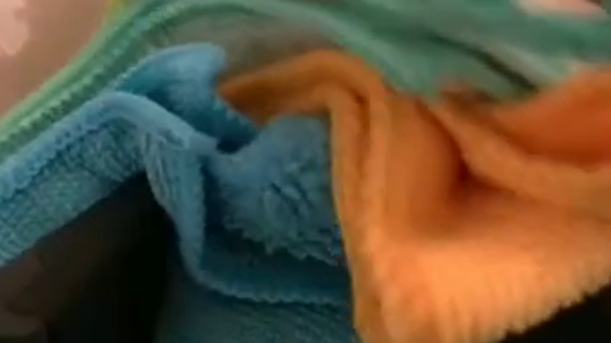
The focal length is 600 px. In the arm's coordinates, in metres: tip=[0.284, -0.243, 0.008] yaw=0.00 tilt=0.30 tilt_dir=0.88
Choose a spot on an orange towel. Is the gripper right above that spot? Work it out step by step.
Orange towel: pixel (510, 202)
Going straight down, the gripper lands at: (312, 205)
Error right in the image ≈ 0.015 m
Error up in the image ≈ 0.010 m
Image right, in the arm's axes = (cos(yaw), sin(yaw)) = (cos(0.00), sin(0.00)) = (1.000, 0.000)
Image up, in the arm's axes = (-sin(yaw), cos(yaw)) = (0.000, 1.000)
Move = error right × image right + error up × image up = 0.015 × (1.000, 0.000) + 0.010 × (0.000, 1.000) = (0.015, 0.010) m
Goal = tip + move = (0.284, -0.243) + (0.015, 0.010) = (0.299, -0.233) m
Distance to move = √(0.015² + 0.010²) = 0.018 m
Lined up (within 0.02 m)? 0.018 < 0.02, so yes
